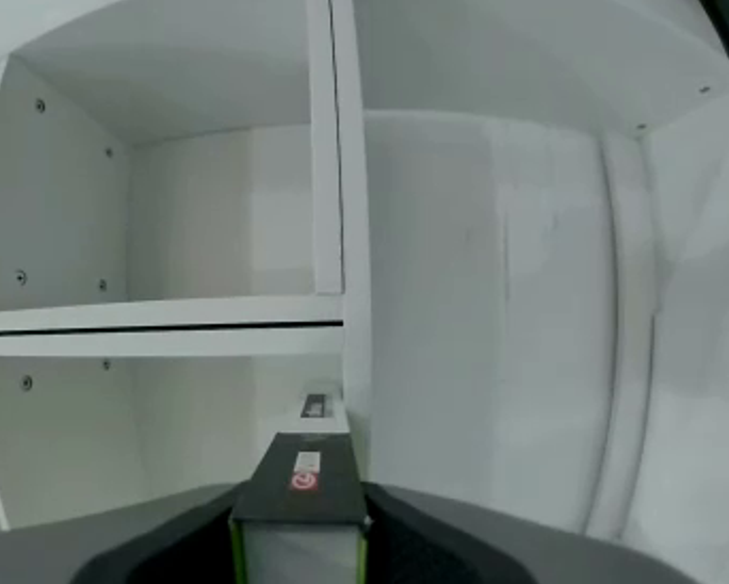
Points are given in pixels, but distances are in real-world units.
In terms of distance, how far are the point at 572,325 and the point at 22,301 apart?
2.256ft

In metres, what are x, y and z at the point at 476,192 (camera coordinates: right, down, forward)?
(0.162, -0.142, 0.458)

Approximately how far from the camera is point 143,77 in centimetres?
27.4

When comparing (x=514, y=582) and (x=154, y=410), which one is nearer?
(x=514, y=582)

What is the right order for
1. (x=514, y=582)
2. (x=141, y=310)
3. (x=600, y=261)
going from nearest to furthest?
(x=514, y=582), (x=141, y=310), (x=600, y=261)

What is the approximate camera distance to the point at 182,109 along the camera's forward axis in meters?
0.348

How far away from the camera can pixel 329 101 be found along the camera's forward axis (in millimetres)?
184

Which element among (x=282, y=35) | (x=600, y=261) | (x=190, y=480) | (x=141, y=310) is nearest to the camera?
(x=141, y=310)

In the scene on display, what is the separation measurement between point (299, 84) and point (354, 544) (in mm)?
421

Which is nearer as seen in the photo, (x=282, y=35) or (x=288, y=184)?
(x=282, y=35)

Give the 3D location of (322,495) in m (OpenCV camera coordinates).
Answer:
(-0.010, 0.057, 0.079)

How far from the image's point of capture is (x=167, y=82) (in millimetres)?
292

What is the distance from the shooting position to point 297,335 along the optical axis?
172mm

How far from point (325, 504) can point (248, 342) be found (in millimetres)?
113

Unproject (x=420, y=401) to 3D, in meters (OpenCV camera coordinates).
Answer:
(0.081, 0.150, 0.433)

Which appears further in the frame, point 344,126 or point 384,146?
point 384,146

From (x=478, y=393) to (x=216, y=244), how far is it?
1.386 feet

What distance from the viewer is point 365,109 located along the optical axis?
44.0 centimetres

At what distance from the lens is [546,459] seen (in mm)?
446

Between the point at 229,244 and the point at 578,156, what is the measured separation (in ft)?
1.829

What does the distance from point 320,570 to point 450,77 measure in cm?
47.6

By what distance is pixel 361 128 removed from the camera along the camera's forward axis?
18.5 cm

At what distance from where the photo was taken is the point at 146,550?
42 millimetres
